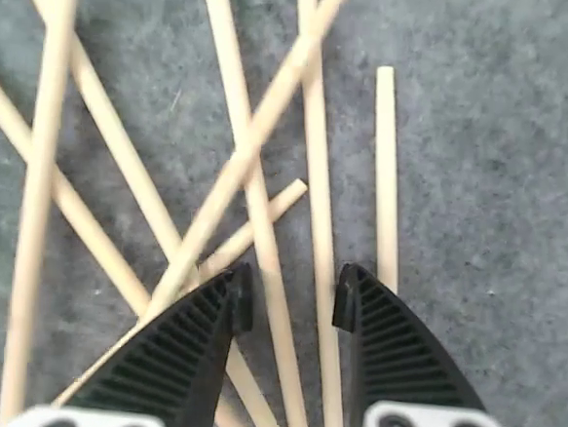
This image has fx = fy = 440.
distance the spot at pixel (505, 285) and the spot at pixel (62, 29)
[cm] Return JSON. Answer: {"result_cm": 14}
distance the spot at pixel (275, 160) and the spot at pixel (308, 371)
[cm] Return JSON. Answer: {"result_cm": 6}
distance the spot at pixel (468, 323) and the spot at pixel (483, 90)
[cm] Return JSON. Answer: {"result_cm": 7}
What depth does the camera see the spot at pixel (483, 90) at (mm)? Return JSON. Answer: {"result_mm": 130}
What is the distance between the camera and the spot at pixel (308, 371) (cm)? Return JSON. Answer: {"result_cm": 13}
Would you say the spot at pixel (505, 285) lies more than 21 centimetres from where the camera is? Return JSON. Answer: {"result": false}
